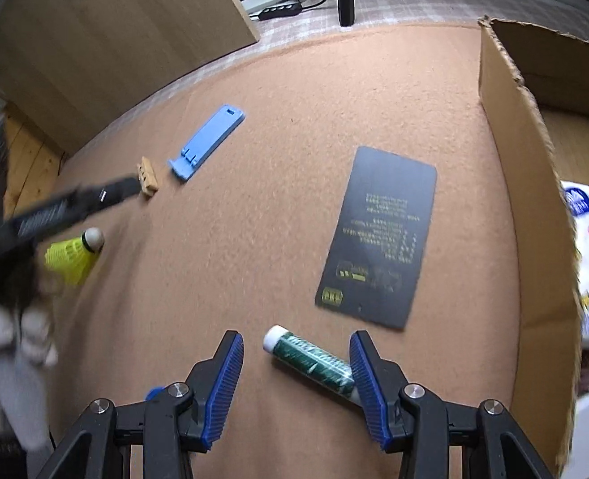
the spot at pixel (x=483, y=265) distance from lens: 11.7 centimetres
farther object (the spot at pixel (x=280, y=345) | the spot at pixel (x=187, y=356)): the spot at pixel (x=187, y=356)
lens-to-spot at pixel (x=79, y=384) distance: 22.3 centimetres
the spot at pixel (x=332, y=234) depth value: 15.7 centimetres
